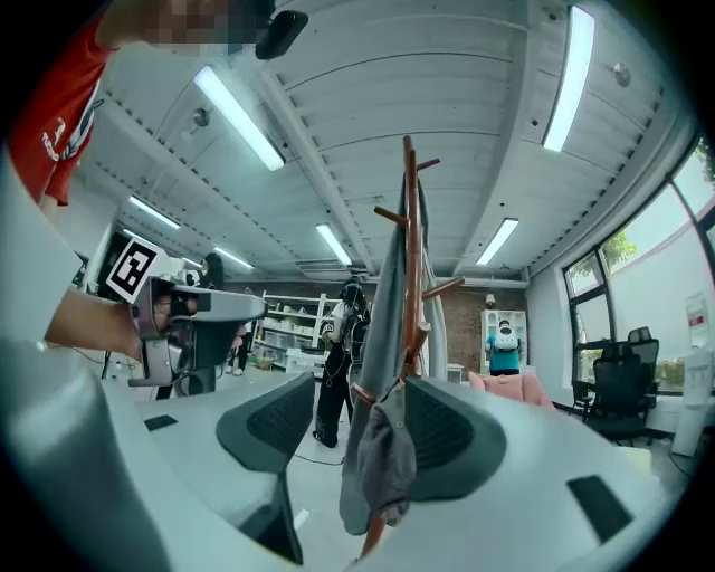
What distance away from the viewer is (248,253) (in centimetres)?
377.6

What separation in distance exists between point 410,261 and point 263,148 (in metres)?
1.776

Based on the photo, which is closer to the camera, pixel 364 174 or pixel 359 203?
pixel 364 174

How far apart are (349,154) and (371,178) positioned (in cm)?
38.6

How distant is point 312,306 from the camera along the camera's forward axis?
4.112 metres

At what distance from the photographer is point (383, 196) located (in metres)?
2.022

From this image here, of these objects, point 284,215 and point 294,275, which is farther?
point 294,275

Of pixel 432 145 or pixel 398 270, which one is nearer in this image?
pixel 398 270

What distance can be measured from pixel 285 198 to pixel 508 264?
174.54 inches

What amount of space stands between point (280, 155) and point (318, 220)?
4.331ft

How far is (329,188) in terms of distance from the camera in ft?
5.896

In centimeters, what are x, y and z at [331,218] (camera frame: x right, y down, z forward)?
(-42.7, -105.8, 251.8)

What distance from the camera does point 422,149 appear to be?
134.7 centimetres

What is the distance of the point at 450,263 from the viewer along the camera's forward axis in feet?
10.975

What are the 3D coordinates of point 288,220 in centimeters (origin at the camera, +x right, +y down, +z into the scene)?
(-118.1, -110.7, 263.6)

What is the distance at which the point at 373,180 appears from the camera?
71.46 inches

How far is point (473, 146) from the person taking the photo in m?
1.178

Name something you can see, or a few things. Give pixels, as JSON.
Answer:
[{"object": "short peg", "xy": [360, 393]}]
